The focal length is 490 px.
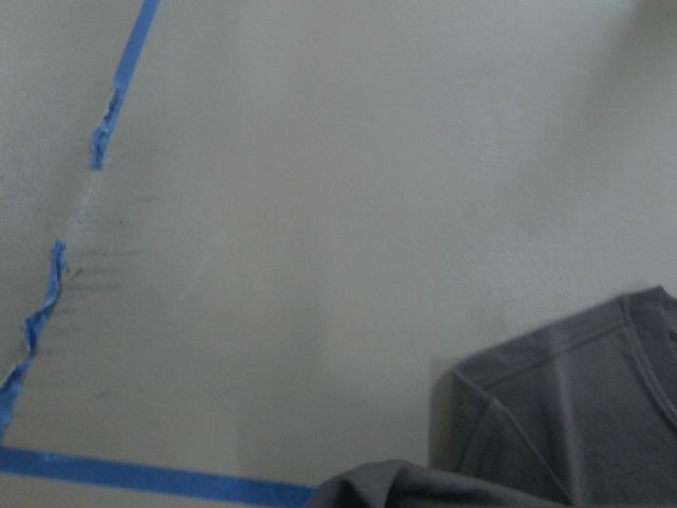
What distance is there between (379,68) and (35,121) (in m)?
0.20

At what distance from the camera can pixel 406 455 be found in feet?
0.73

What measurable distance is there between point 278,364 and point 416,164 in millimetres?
138

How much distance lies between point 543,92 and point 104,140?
269mm

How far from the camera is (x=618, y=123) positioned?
0.31 metres

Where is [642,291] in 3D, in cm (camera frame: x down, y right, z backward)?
(1.9, 16.4, -26.6)

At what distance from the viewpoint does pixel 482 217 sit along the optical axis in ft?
0.91

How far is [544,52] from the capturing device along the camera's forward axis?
33.0 cm

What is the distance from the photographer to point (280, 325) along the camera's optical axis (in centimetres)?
24.2

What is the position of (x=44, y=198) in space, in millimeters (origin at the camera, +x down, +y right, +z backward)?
(-31, -154, -257)

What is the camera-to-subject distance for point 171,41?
0.30 metres

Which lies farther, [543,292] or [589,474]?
[543,292]

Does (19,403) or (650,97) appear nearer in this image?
(19,403)

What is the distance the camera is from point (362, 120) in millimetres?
295

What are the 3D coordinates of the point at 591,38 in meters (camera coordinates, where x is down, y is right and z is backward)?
(-0.151, 0.175, -0.340)

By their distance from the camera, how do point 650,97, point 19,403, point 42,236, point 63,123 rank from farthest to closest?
1. point 650,97
2. point 63,123
3. point 42,236
4. point 19,403

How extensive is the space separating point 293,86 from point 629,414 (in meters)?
0.26

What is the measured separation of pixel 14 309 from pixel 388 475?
0.623ft

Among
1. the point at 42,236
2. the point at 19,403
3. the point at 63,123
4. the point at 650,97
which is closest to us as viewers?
the point at 19,403

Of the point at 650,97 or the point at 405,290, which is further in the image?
the point at 650,97

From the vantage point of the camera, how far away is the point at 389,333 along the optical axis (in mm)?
246

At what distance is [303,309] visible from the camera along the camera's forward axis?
0.25m

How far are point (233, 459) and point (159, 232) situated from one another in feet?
0.39
